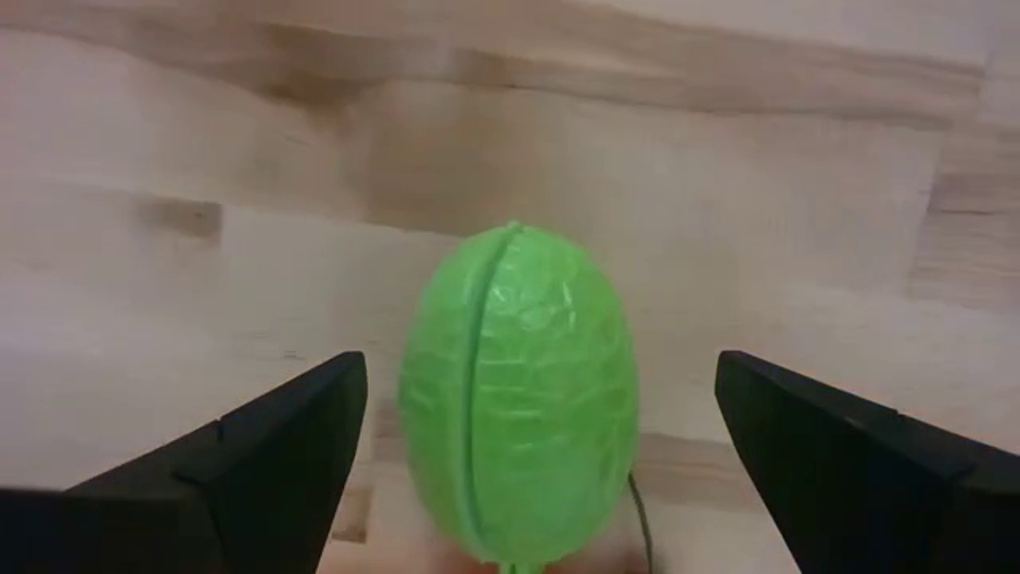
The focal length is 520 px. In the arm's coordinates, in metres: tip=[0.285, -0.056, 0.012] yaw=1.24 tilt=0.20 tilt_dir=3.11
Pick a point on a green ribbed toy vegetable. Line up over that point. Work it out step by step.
Green ribbed toy vegetable: at (518, 391)
Spot straight below the gripper: (557, 372)
Gap right in the image ≈ -0.008 m
Gap up in the image ≈ 0.002 m
Image right, in the arm's axes = (cos(yaw), sin(yaw)) = (cos(1.24), sin(1.24)) = (0.325, 0.946)
Image up, in the arm's axes = (-sin(yaw), cos(yaw)) = (-0.946, 0.325)
Move = gap right × image right + gap up × image up = -0.008 × (0.325, 0.946) + 0.002 × (-0.946, 0.325) = (-0.004, -0.007) m
Goal = tip + move = (0.285, -0.056) + (-0.004, -0.007) = (0.281, -0.063) m
Length of the move = √((-0.004)² + (-0.007)²) = 0.008 m
Lined up already (within 0.02 m)? 0.008 < 0.02, so yes
